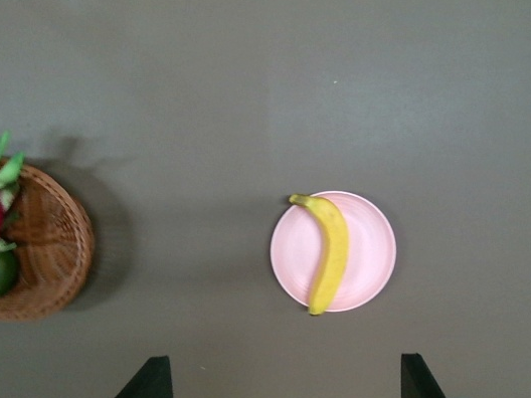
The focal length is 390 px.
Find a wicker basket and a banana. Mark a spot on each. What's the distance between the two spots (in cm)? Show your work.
Wicker basket: at (51, 232), depth ≈ 60.1 cm
Banana: at (335, 237), depth ≈ 60.1 cm
Gap in the image plane ≈ 44.2 cm
Depth gap = 60.1 - 60.1 = 0.0 cm
Total distance = sqrt(gap in the image plane^2 + depth gap^2) = sqrt(44.2^2 + 0.0^2) = 44.2 cm
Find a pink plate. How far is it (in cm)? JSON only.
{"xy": [295, 250], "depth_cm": 62.6}
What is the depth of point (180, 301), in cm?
65.0
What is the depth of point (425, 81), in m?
0.59
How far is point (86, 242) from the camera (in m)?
0.56
